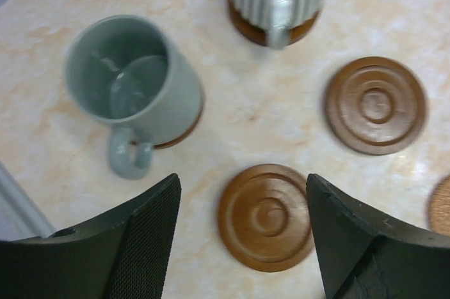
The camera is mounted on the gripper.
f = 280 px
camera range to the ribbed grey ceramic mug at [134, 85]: 30.1 centimetres
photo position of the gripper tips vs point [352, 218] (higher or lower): Higher
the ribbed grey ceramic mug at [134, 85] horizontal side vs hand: Left
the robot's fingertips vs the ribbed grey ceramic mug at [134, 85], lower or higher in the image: Lower
